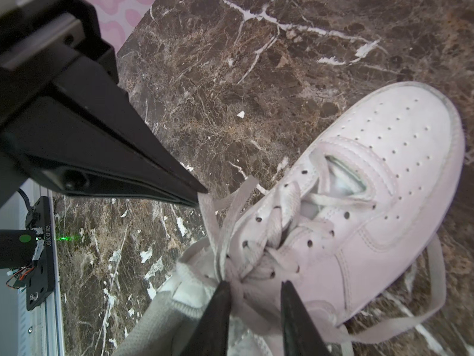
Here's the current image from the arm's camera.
how far the shoe at column 342, row 225 from gripper fingers
In centimeters, please. Leave out the unit. Answer: 6
